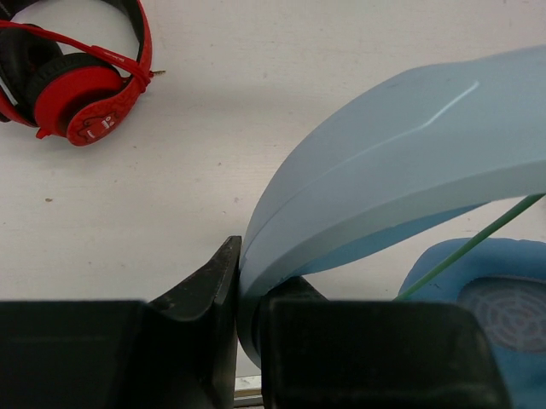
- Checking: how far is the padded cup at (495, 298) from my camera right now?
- 16.9 cm.
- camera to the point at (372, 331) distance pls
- 3.5 cm.
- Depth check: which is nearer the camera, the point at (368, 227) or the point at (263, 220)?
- The point at (368, 227).
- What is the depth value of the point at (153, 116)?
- 37.5 cm.
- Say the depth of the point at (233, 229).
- 38.6 cm.
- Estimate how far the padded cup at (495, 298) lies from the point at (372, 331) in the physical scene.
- 17.3 cm.
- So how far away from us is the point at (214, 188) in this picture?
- 38.3 cm.
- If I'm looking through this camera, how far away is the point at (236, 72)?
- 39.0 cm.
